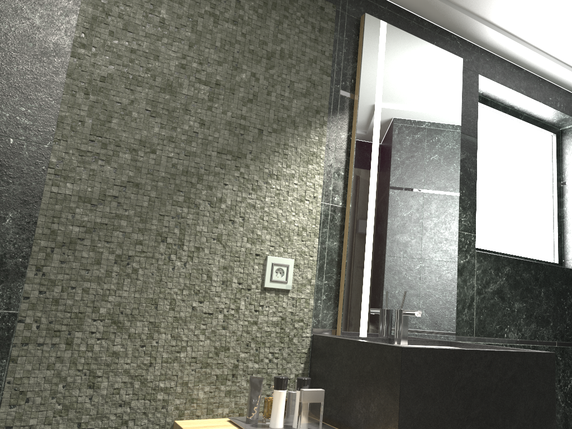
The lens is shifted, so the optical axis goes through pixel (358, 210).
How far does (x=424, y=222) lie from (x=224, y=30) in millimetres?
1280

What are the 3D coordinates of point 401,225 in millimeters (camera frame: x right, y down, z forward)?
(208, 71, 2383)

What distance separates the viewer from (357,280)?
2.20m

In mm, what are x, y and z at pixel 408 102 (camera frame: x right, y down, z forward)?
(256, -560, 2524)

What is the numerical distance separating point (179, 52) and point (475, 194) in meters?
1.69

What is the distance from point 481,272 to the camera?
2.71 metres

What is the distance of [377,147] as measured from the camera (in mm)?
2368

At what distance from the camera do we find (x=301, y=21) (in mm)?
2286

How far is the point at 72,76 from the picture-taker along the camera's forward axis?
172 centimetres

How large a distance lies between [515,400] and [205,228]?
1.35 metres

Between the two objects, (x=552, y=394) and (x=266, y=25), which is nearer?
(x=552, y=394)

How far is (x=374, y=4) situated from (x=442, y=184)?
1.00 metres

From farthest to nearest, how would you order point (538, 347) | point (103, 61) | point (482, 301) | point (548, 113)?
point (548, 113) > point (538, 347) > point (482, 301) > point (103, 61)

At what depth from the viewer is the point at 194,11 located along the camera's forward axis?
200 cm

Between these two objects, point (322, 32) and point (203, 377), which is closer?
point (203, 377)

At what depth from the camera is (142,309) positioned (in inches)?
68.3

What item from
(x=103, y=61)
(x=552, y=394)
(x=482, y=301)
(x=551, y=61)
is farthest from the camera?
(x=551, y=61)

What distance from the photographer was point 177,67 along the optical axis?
1.93 meters

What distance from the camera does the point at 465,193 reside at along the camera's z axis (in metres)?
2.73

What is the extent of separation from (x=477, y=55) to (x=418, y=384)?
210cm

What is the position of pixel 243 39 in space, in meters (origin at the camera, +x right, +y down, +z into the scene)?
(-0.50, -0.74, 2.10)

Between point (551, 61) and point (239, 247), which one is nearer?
point (239, 247)

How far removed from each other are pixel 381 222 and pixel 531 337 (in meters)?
1.25
